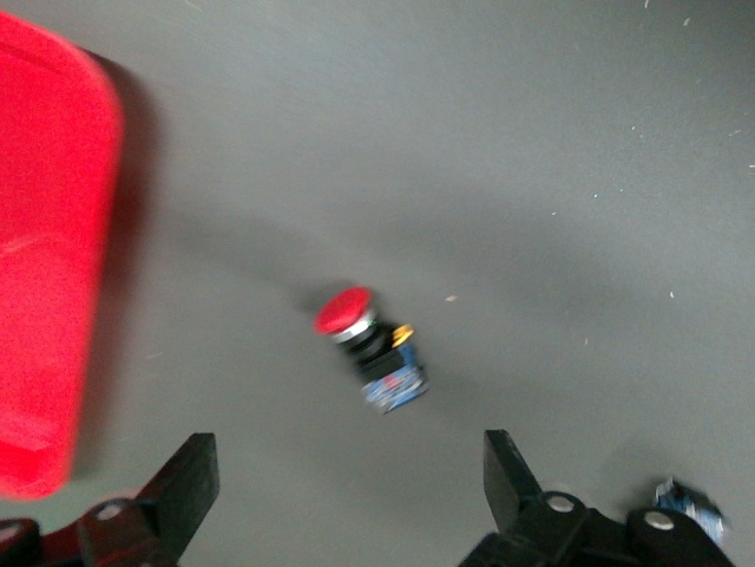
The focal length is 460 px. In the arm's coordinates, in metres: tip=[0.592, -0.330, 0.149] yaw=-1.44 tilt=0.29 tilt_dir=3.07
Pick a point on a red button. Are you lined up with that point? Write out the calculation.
Red button: pixel (345, 310)
Where the gripper would land: (378, 301)
Error right in the picture ≈ -0.019 m
Error up in the picture ≈ 0.003 m
Picture right, in the arm's axes = (cos(yaw), sin(yaw)) = (cos(-1.44), sin(-1.44)) = (0.130, -0.991)
Picture up, in the arm's axes = (-sin(yaw), cos(yaw)) = (0.991, 0.130)
Move = error right × picture right + error up × picture up = -0.019 × (0.130, -0.991) + 0.003 × (0.991, 0.130) = (0.001, 0.019) m
Goal = tip + move = (0.592, -0.330) + (0.001, 0.019) = (0.593, -0.311) m
Distance to move = √(0.001² + 0.019²) = 0.019 m
Lined up (within 0.02 m)? 0.019 < 0.02, so yes
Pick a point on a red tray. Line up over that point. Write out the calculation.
Red tray: pixel (61, 123)
Where the gripper would land: (378, 301)
Error right in the picture ≈ -0.185 m
Error up in the picture ≈ 0.113 m
Picture right, in the arm's axes = (cos(yaw), sin(yaw)) = (cos(-1.44), sin(-1.44)) = (0.130, -0.991)
Picture up, in the arm's axes = (-sin(yaw), cos(yaw)) = (0.991, 0.130)
Move = error right × picture right + error up × picture up = -0.185 × (0.130, -0.991) + 0.113 × (0.991, 0.130) = (0.088, 0.198) m
Goal = tip + move = (0.592, -0.330) + (0.088, 0.198) = (0.680, -0.132) m
Distance to move = √(0.088² + 0.198²) = 0.217 m
Lined up before moving (within 0.02 m)? 0.217 ≥ 0.02, so no
